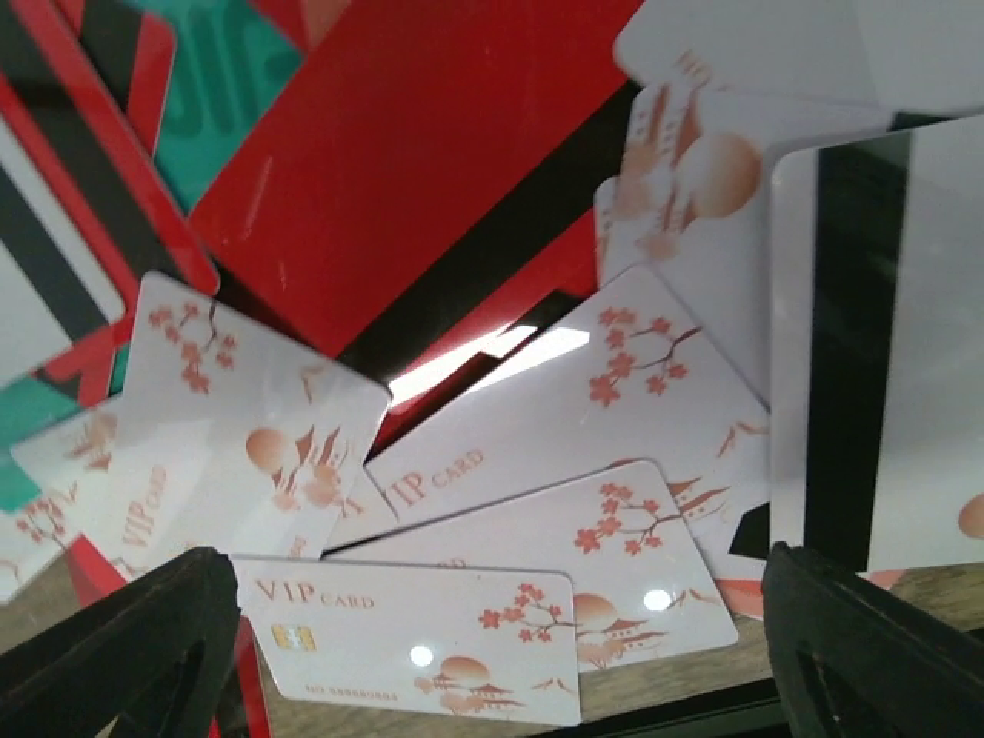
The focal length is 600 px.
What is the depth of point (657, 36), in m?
0.09
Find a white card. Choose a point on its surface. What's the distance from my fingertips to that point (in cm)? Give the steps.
Where the fingertips would meet: at (498, 585), depth ≈ 9.5 cm
White card: at (415, 638), depth ≈ 15.0 cm
Forward = object depth − fingertip depth = 15.0 − 9.5 = 5.5 cm
Right of the fingertips ≈ -2.0 cm
Down from the fingertips ≈ 3.3 cm
Total distance = √(forward² + right² + down²) = √(5.5² + (-2.0)² + 3.3²) = 6.7 cm
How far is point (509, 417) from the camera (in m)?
0.12
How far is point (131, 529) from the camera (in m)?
0.15
